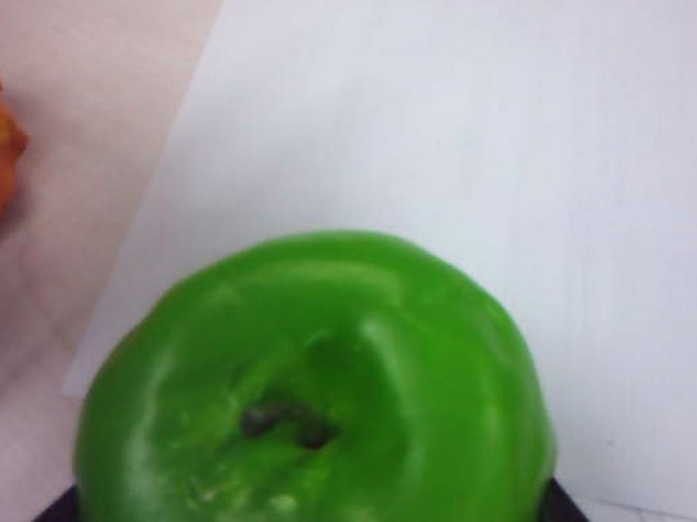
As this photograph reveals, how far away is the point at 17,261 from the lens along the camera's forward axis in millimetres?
183

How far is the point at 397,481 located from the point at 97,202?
14.4 cm

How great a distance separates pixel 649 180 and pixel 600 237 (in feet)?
0.087

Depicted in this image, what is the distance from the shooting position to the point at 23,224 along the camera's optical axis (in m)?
0.188

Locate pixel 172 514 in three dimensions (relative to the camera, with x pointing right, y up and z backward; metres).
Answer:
(-0.022, -0.032, -0.082)

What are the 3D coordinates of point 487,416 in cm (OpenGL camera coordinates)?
(2.0, -2.2, -8.8)

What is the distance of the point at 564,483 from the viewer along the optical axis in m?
0.149

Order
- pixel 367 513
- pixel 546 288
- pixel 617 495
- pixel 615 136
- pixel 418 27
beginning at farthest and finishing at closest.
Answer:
pixel 418 27 → pixel 615 136 → pixel 546 288 → pixel 617 495 → pixel 367 513

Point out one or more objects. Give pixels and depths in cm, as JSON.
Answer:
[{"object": "green apple", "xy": [328, 394], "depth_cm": 9.1}]

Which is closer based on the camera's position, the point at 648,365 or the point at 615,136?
the point at 648,365

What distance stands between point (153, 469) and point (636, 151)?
0.167 meters

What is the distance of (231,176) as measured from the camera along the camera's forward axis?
0.192 m

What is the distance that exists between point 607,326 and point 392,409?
3.99 inches

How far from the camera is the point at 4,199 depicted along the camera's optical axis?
0.571ft

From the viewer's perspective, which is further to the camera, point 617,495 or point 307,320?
point 617,495

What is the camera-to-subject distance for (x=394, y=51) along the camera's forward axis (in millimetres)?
212

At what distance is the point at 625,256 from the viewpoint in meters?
0.174

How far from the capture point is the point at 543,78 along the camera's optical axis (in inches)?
8.01
